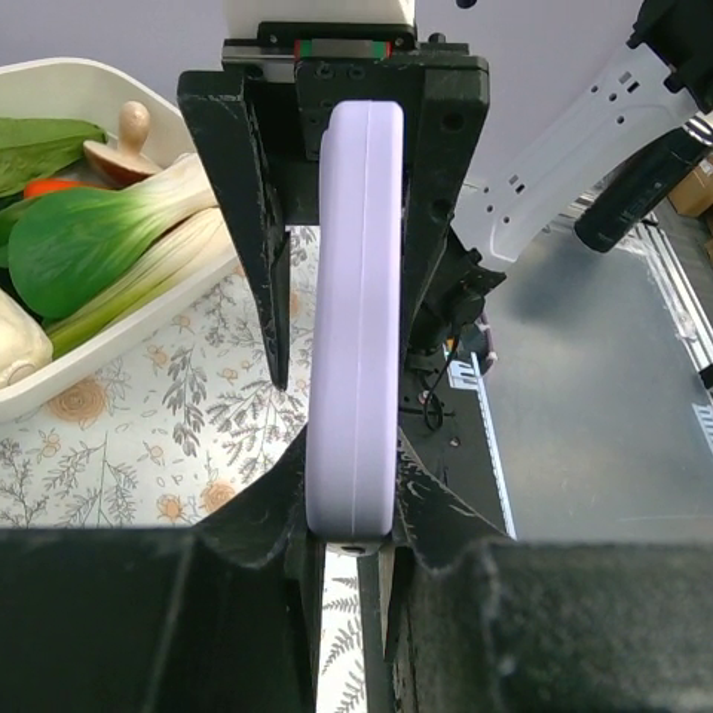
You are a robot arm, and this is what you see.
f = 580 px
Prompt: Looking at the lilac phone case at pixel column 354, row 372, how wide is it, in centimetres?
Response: Approximately 1.2 centimetres.

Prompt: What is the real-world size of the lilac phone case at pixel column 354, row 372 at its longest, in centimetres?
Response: Roughly 7.0 centimetres at its longest.

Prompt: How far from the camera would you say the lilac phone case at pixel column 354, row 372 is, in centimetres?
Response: Maybe 7.8 centimetres.

